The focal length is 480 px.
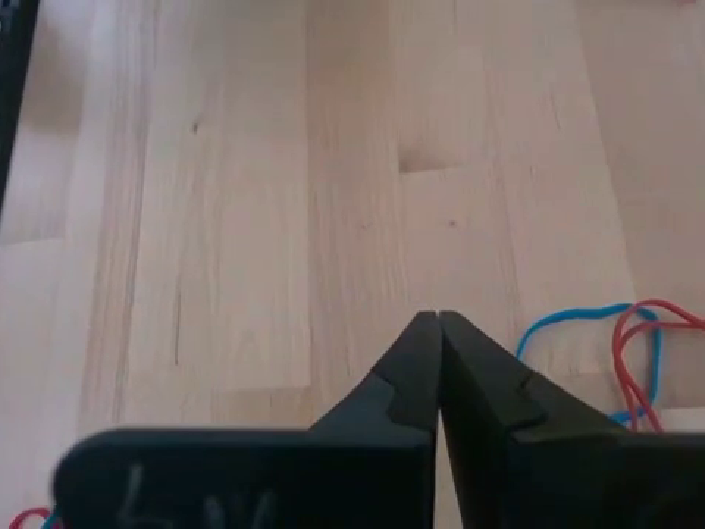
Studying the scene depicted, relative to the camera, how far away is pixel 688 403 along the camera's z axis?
0.171m

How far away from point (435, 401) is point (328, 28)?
24.8 centimetres

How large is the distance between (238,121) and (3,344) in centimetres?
16.7

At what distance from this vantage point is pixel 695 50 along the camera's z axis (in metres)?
0.208

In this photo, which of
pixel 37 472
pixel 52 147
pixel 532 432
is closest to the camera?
pixel 532 432

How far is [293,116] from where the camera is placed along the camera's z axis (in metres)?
0.252

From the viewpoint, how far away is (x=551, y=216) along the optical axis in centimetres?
20.4

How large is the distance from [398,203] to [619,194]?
97 mm

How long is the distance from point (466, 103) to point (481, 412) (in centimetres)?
19.2

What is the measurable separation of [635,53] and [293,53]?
17.4cm

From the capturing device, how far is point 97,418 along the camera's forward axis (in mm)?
232

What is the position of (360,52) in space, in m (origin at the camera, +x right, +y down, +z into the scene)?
(0.005, -0.113, 0.253)

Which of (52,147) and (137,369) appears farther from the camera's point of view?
(52,147)

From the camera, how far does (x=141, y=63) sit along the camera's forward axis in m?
0.290

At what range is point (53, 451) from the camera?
0.763ft

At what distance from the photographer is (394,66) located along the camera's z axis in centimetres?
24.5

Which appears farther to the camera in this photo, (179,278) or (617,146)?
(179,278)

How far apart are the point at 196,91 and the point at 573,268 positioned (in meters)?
0.220

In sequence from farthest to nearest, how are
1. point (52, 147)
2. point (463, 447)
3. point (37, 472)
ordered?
point (52, 147)
point (37, 472)
point (463, 447)

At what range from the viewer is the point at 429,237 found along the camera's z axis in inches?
8.48

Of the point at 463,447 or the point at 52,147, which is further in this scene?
the point at 52,147

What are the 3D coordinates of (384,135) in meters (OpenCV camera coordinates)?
(0.016, -0.064, 0.235)

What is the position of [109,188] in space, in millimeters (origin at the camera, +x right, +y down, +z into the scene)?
(-132, -41, 269)
